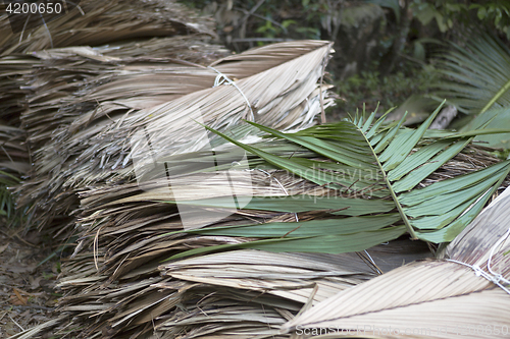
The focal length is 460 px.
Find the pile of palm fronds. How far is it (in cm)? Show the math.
Pixel: (152, 105)
Opposite edges: (30, 142), (323, 62)
Size in pixels = sqrt((323 - 30)**2 + (142 - 62)**2) = 304 px
Physical size ~ 89.0 cm
Depth = focal length * physical size / size in pixels = 460 * 89.0 / 304 = 134.7 cm
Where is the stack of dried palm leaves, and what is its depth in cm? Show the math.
Pixel: (270, 223)
Opposite edges: (62, 287), (506, 162)
Size in pixels = sqrt((506 - 62)**2 + (287 - 162)**2) = 461 px
Physical size ~ 96.5 cm
Depth = focal length * physical size / size in pixels = 460 * 96.5 / 461 = 96.3 cm
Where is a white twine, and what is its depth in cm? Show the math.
Pixel: (230, 81)
Opposite edges: (209, 66), (254, 121)
Size in pixels = sqrt((254 - 209)**2 + (121 - 66)**2) = 71 px
Physical size ~ 21.8 cm
Depth = focal length * physical size / size in pixels = 460 * 21.8 / 71 = 141.2 cm
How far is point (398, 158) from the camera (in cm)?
105.2
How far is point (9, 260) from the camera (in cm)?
145.5
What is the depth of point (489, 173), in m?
1.00
